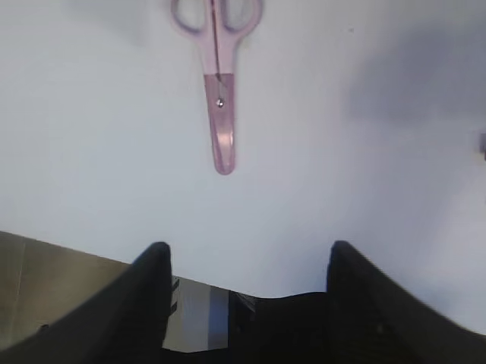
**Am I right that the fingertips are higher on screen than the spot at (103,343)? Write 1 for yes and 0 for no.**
1.

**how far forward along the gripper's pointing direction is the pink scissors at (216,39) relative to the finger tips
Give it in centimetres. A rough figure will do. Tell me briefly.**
Something like 13 centimetres.

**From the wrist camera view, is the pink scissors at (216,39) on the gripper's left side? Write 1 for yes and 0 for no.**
1

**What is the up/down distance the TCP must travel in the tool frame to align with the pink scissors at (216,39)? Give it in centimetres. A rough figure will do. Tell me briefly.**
7 centimetres up in the tool frame.

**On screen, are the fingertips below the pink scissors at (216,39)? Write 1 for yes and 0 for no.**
1.

